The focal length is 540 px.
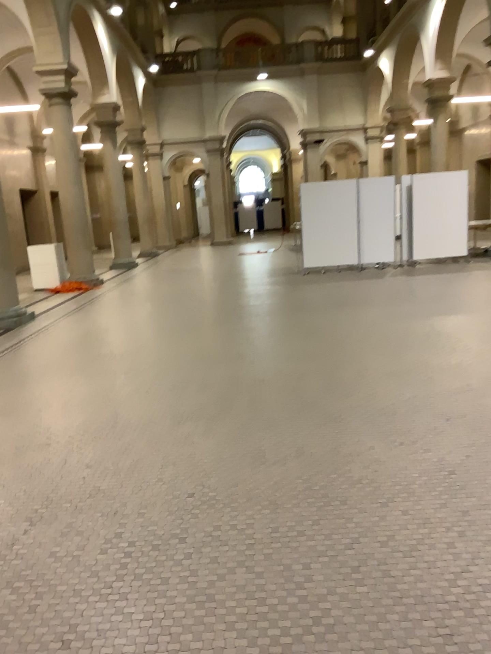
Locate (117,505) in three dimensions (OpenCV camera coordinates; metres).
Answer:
(-0.66, 0.97, 2.84)

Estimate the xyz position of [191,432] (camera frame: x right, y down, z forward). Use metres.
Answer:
(-0.36, 0.76, 3.71)

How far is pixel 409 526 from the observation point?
8.16ft

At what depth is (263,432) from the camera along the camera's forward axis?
143 inches

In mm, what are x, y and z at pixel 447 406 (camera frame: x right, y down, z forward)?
(1435, 611, 3848)

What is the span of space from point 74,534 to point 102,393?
2099 mm

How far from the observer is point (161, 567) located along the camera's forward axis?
2.32 metres

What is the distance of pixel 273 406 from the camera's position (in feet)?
13.4

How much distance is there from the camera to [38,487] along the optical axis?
3104 mm

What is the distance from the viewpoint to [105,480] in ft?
10.2

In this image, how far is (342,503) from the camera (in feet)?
8.92

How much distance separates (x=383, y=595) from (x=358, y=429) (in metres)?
1.55

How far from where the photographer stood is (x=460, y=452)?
315 centimetres

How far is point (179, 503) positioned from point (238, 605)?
31.9 inches

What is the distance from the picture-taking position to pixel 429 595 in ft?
6.74

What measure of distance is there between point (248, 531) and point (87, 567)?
727 millimetres

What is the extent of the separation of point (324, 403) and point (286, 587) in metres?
2.00
